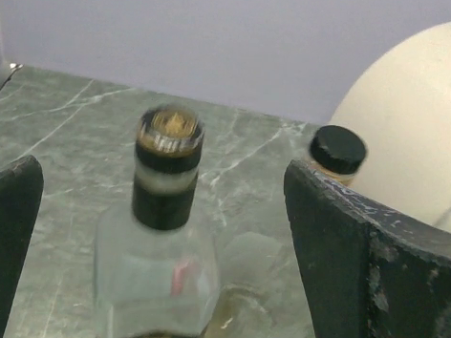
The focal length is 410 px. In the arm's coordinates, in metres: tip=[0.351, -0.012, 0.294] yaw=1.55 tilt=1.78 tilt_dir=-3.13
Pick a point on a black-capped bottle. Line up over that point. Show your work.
Black-capped bottle: pixel (155, 282)
Where the gripper would land: (141, 290)
Gap right in the picture ≈ 0.007 m
Gap up in the picture ≈ 0.003 m
Picture right, in the arm's axes = (cos(yaw), sin(yaw)) = (cos(1.55), sin(1.55)) = (0.021, 1.000)
Picture up, in the arm's axes = (-sin(yaw), cos(yaw)) = (-1.000, 0.021)
Move = gap right * picture right + gap up * picture up = 0.007 * (0.021, 1.000) + 0.003 * (-1.000, 0.021) = (-0.003, 0.007) m
Goal = tip + move = (0.351, -0.012) + (-0.003, 0.007) = (0.348, -0.005) m
Length of the move = sqrt((-0.003)^2 + 0.007^2) = 0.008 m
Lined up to begin with (within 0.02 m)? 0.008 < 0.02, so yes
